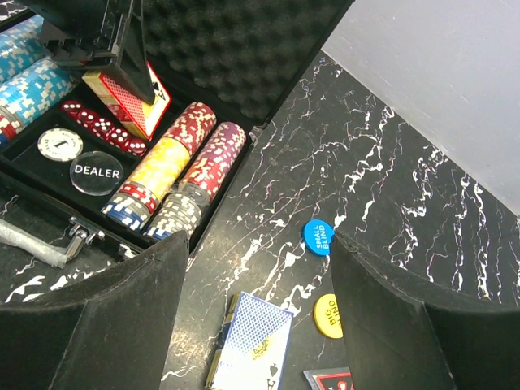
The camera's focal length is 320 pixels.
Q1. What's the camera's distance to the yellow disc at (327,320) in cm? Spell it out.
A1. thirty-seven centimetres

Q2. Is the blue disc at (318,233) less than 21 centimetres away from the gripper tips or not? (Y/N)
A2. N

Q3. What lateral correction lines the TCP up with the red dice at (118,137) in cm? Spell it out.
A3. fifteen centimetres left

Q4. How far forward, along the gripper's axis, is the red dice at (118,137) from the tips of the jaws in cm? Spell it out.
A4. nineteen centimetres

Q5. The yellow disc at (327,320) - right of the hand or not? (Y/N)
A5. Y

